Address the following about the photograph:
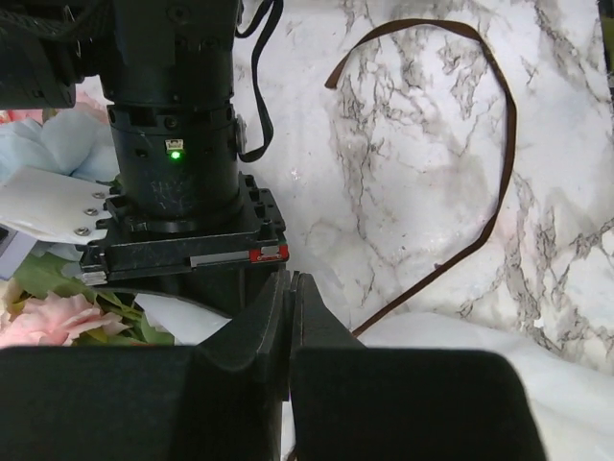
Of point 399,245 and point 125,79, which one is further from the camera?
point 399,245

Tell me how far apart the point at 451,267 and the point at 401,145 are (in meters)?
0.101

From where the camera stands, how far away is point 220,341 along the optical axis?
0.265 feet

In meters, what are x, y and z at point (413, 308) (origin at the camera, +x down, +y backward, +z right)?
(0.052, -0.268, 0.073)

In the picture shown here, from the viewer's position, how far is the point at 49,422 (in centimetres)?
3.0

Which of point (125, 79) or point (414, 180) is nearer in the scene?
point (125, 79)

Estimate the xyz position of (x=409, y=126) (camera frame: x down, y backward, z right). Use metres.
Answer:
(-0.086, -0.297, 0.078)

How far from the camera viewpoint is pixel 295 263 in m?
0.279

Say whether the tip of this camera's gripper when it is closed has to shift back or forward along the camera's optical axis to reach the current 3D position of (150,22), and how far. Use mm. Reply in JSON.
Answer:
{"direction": "back", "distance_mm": 35}

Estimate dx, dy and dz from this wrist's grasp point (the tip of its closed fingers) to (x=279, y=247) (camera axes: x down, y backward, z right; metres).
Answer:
(-0.013, -0.044, -0.009)

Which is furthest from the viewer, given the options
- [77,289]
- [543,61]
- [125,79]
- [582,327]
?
[543,61]

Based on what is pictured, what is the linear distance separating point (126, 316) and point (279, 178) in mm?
147

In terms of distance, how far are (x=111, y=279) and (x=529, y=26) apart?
363mm

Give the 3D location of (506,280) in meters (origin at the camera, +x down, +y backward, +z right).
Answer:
(0.033, -0.269, 0.141)

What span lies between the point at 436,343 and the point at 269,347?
181 mm

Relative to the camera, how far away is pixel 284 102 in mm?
306

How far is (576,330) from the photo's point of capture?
0.260 m

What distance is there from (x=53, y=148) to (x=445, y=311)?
274mm

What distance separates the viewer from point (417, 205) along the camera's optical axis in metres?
0.283

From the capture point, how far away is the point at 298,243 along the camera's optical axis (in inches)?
11.10

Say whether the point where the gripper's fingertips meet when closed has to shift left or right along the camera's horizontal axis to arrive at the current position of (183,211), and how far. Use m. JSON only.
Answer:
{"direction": "left", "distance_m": 0.053}

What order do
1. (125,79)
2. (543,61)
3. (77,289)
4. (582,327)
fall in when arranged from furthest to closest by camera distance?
(543,61) → (582,327) → (77,289) → (125,79)

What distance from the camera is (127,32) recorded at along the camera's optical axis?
0.370 feet

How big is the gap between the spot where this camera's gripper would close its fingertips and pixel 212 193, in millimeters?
64

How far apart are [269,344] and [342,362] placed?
49 millimetres

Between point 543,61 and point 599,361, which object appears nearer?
point 599,361

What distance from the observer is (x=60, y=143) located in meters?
0.221
